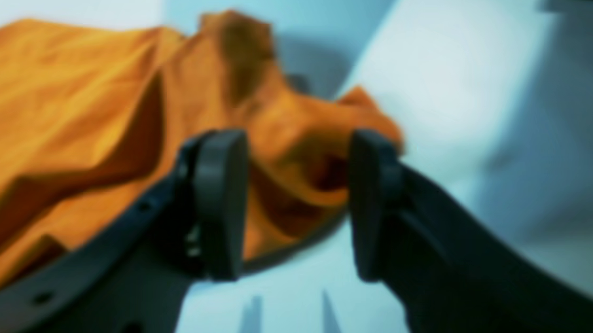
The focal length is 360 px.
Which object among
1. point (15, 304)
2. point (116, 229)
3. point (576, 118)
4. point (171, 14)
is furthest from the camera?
point (171, 14)

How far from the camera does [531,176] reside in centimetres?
19.9

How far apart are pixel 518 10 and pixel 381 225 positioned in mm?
208

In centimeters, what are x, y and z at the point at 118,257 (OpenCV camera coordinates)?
(-3.2, 1.7, 6.4)

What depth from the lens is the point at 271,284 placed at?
21.6 cm

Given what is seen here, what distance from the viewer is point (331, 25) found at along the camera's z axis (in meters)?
0.244

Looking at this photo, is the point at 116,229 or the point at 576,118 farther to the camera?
the point at 576,118

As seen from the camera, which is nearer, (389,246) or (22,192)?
(389,246)

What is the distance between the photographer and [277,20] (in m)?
0.254

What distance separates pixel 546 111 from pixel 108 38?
30.5cm

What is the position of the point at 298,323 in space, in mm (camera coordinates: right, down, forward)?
(1, 92, 208)

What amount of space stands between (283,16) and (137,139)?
12.9 centimetres

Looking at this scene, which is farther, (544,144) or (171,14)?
(171,14)

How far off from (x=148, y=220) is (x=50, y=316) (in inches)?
1.08

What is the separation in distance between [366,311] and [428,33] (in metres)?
0.173

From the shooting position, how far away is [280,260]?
21.8 centimetres

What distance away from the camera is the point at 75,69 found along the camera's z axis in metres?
0.278

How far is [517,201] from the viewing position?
19.7cm

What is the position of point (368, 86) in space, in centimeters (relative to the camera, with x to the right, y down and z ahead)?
(4.5, -5.1, 23.0)

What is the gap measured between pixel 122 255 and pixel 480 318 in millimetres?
62

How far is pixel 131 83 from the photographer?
0.247 m

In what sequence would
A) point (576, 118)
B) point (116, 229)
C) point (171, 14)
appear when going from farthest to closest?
point (171, 14) → point (576, 118) → point (116, 229)

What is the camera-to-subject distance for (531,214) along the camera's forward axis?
0.638 feet
